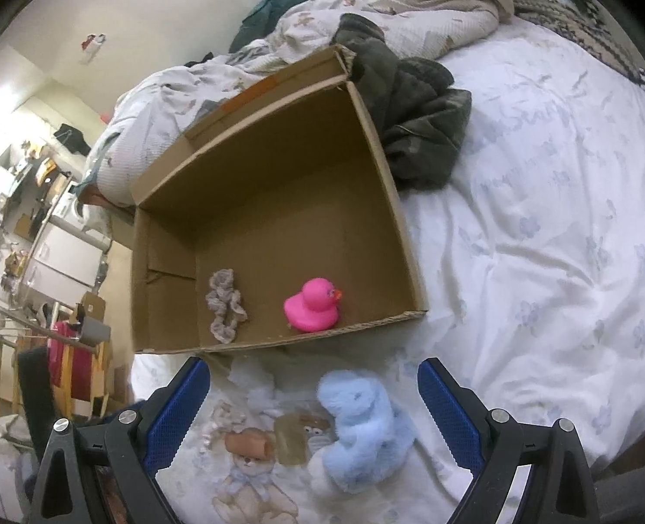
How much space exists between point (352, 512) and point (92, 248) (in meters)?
3.111

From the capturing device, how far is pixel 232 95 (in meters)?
0.409

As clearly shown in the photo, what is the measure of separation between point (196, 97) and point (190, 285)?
489mm

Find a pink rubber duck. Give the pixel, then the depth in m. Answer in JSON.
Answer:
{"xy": [313, 304], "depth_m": 0.218}

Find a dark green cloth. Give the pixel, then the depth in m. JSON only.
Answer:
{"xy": [417, 115], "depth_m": 0.236}

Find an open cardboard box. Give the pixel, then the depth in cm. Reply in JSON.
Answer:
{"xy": [383, 169], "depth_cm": 15.2}

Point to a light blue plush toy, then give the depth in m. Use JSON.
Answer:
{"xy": [361, 428], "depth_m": 0.129}

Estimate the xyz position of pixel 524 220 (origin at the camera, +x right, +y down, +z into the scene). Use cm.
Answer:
(18.8, -4.4, 19.6)

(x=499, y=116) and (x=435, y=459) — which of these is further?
(x=499, y=116)

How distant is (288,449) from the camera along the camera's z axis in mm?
183

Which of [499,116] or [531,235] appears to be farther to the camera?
[499,116]

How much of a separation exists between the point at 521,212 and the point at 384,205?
0.138 metres

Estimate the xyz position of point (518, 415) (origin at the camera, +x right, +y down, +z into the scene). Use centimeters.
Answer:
(15.1, 11.1, 13.6)

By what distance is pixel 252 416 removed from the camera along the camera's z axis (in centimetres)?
22.8

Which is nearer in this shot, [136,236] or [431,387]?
[431,387]

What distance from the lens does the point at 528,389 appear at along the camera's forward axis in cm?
14.1

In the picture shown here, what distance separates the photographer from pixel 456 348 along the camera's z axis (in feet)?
0.577

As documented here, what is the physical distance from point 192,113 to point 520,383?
680 mm

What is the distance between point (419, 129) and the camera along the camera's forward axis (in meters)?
0.228

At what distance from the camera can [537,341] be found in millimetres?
152

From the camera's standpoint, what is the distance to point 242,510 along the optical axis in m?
0.175

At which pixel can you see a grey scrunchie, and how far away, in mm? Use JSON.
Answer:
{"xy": [225, 304], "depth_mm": 295}

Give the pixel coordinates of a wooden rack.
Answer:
(22, 341)
